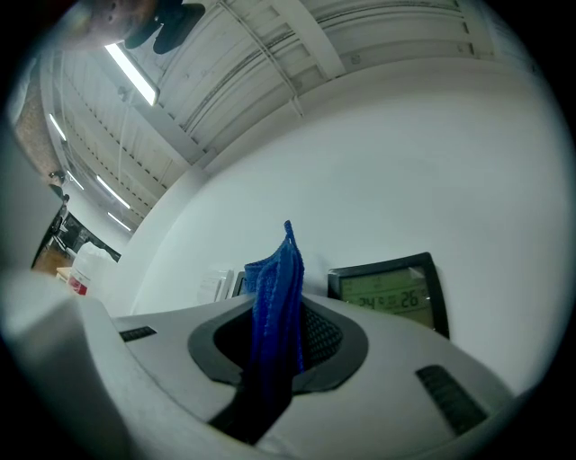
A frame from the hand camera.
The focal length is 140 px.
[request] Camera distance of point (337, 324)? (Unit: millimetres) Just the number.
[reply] 64
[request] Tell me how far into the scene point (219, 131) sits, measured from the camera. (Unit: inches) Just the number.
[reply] 55.0
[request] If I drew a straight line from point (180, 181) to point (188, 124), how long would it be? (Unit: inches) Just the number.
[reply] 34.9
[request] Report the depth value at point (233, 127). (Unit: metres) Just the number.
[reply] 1.350
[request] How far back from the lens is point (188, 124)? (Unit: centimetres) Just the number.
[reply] 129.9
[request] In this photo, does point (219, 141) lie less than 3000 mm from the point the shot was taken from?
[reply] yes
